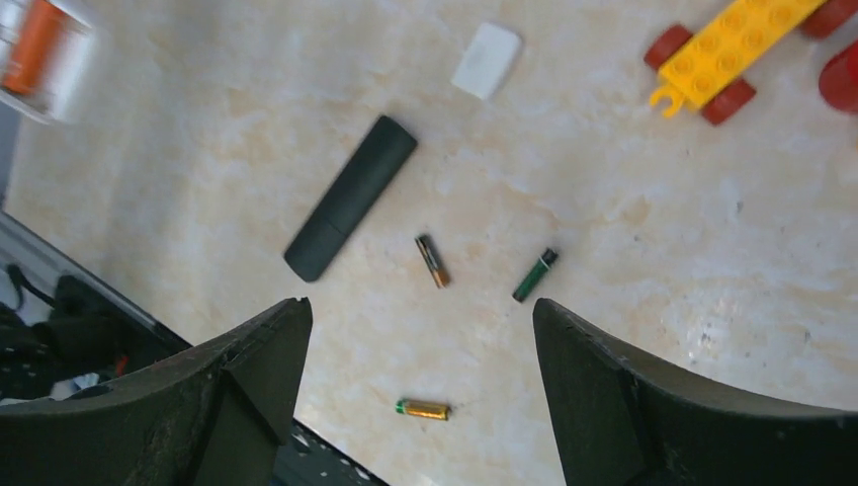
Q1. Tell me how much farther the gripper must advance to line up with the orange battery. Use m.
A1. 0.097

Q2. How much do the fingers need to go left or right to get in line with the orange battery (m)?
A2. left by 0.158

